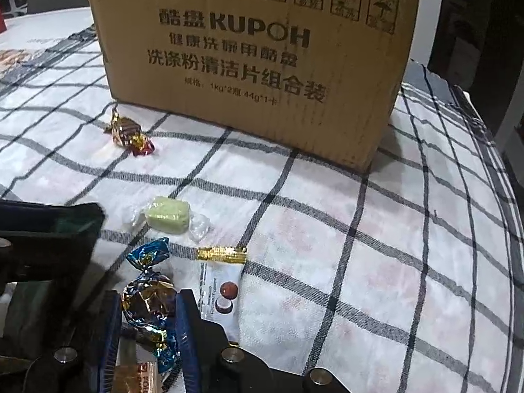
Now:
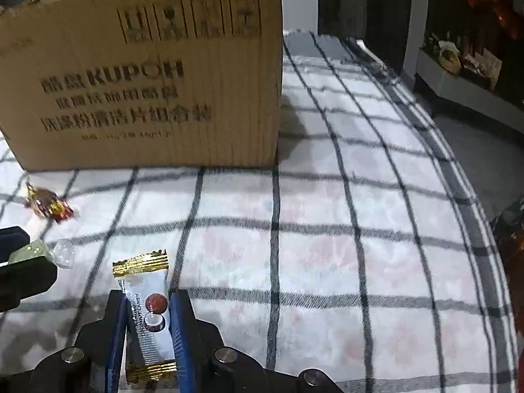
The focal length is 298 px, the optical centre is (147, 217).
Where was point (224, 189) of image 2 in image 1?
[312, 177]
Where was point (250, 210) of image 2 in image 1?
[332, 207]
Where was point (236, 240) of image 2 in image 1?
[311, 231]
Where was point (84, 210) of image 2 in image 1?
[165, 151]
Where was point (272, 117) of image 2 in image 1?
[381, 122]
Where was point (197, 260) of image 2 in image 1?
[267, 236]
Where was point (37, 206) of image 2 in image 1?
[118, 133]
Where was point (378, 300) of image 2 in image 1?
[423, 346]
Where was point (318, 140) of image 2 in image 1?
[410, 167]
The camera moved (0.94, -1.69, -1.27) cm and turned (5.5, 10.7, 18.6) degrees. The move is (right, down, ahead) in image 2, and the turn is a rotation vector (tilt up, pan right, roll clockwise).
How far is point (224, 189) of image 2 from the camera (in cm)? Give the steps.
Match in image 1: (312, 177)
Lens distortion: too large to triangulate
Depth by eye ≈ 20.6 cm
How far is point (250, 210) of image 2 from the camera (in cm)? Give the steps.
Match in image 1: (332, 207)
Lens distortion: too large to triangulate
Depth by eye ≈ 19.0 cm
